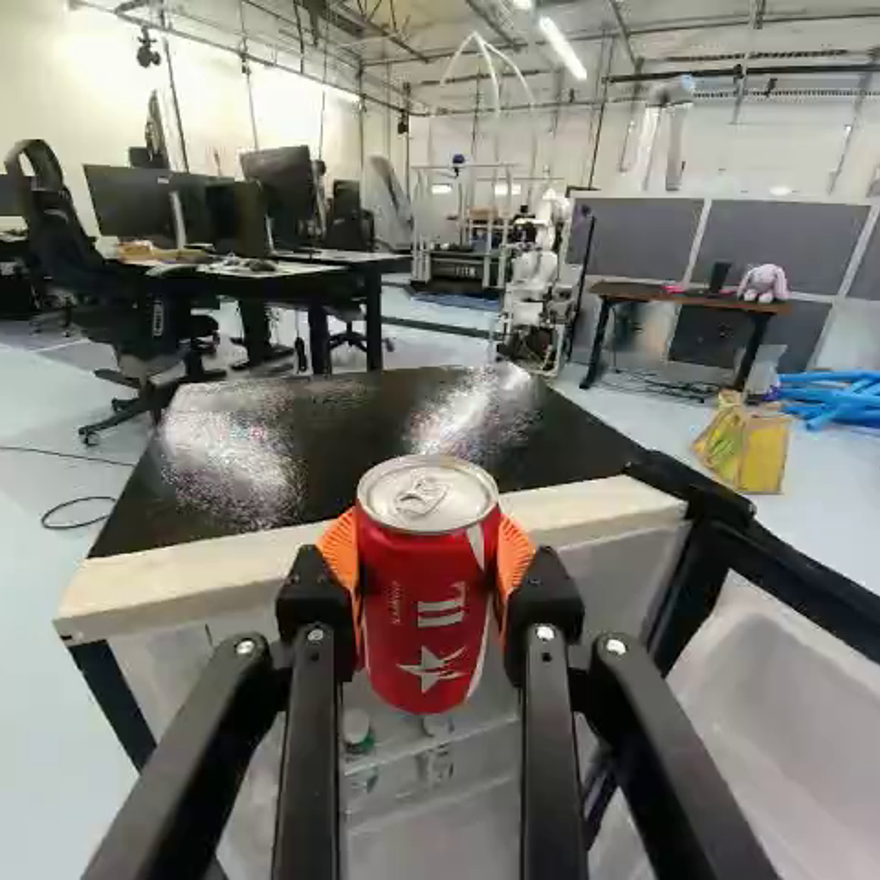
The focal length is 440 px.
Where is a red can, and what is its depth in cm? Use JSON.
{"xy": [428, 640], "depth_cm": 17.0}
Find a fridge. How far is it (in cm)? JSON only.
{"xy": [330, 437], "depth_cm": 44.2}
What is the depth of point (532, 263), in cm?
284.5
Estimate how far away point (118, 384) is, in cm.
276.7
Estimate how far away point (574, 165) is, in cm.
639.4
